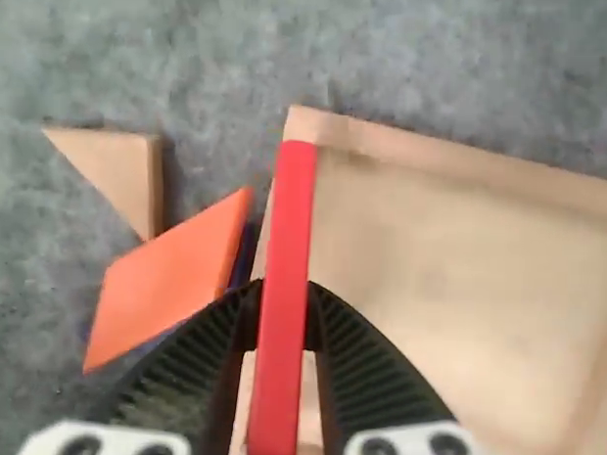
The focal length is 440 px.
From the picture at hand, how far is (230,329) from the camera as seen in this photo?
0.10m

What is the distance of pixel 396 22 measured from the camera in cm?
13.4

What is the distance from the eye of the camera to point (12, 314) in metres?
0.17

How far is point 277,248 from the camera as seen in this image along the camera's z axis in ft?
0.36

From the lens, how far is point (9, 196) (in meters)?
0.16

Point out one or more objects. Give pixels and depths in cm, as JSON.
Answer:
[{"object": "tray", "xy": [429, 274], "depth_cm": 14.9}]

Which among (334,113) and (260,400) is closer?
(260,400)

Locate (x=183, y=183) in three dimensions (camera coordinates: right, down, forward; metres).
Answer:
(-0.042, -0.015, 0.155)

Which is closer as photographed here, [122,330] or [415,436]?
[415,436]

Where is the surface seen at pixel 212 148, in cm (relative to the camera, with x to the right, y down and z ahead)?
(-3.1, -2.7, 15.2)

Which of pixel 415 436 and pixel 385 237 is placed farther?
pixel 385 237

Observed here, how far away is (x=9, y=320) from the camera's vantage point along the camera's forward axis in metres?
0.17

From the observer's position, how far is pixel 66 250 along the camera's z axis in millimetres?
162

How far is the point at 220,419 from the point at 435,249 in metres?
0.09

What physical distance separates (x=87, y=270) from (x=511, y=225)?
0.15m

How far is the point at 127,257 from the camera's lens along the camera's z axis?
0.492ft

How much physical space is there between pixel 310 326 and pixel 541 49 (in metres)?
0.11

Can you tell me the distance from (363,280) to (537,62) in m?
0.09
